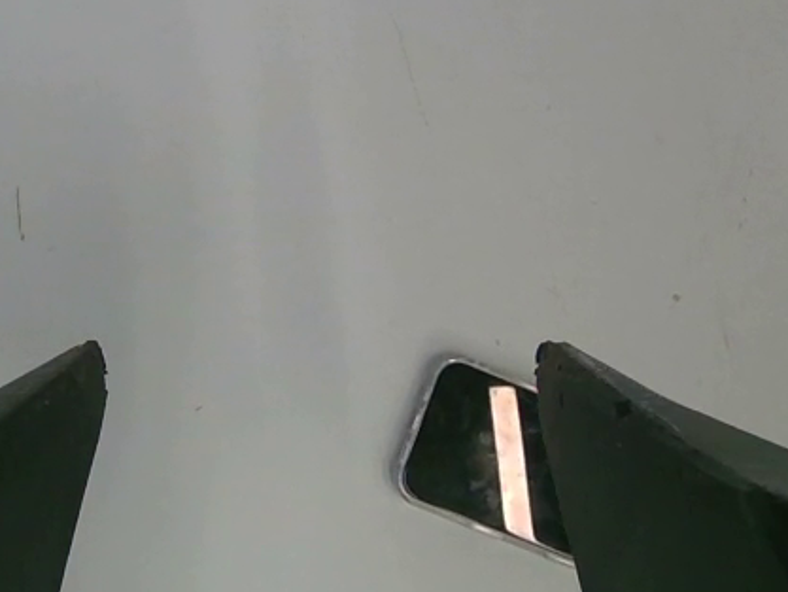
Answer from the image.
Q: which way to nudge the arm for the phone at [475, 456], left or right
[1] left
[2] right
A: [2] right
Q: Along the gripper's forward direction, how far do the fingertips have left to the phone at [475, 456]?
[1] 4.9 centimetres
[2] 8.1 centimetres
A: [2] 8.1 centimetres
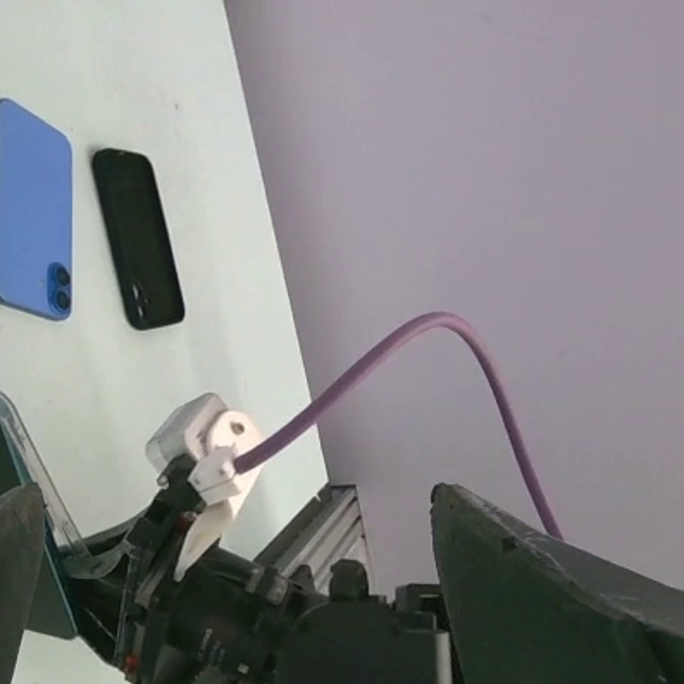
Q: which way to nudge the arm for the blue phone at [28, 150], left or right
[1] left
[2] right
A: [1] left
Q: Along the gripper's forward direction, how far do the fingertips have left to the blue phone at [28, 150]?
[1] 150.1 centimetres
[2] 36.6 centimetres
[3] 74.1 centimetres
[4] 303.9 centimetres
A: [2] 36.6 centimetres
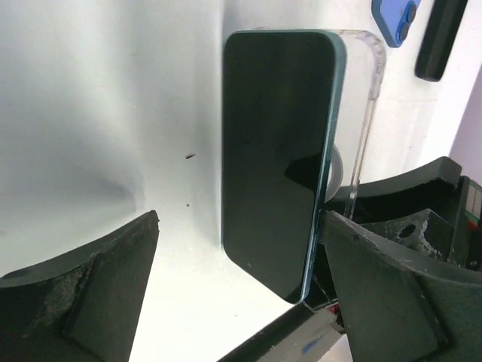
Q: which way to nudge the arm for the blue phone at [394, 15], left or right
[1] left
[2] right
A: [2] right
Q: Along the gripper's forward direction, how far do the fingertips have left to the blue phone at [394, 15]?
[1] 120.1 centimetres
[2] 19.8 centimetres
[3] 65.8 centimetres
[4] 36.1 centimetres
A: [2] 19.8 centimetres
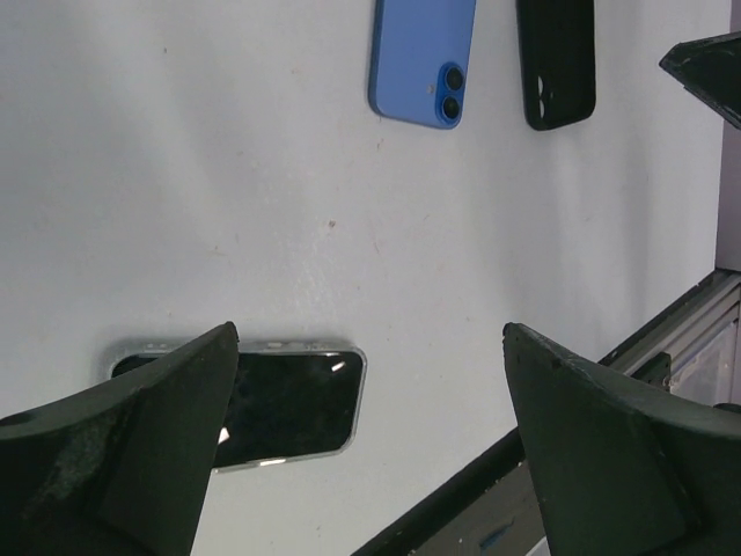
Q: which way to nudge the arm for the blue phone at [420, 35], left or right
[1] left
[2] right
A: [2] right
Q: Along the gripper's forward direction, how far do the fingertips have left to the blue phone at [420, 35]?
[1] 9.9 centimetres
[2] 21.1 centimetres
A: [2] 21.1 centimetres
